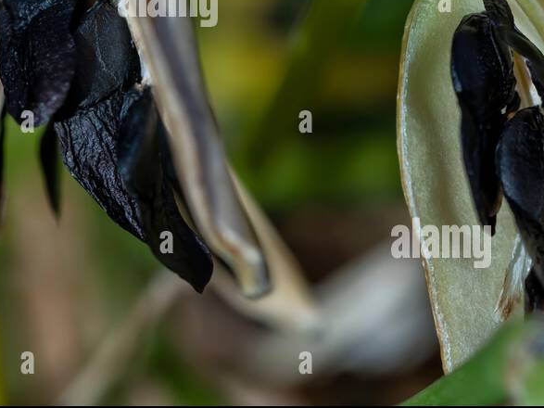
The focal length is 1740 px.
Q: How far does the glossy black seed located at 124,144 lie from the point of view of this shot?
(A) 13.4 cm
(B) 3.5 cm
(C) 6.9 cm
A: C
Q: Does the spot at pixel 419,117 lie farther from the camera than the spot at pixel 335,221?
(A) No
(B) Yes
A: A
Q: Please tell me the depth of the spot at pixel 426,210 as seen from the camera.
(A) 12.5 cm
(B) 38.9 cm
(C) 7.1 cm
(D) 22.0 cm
A: C
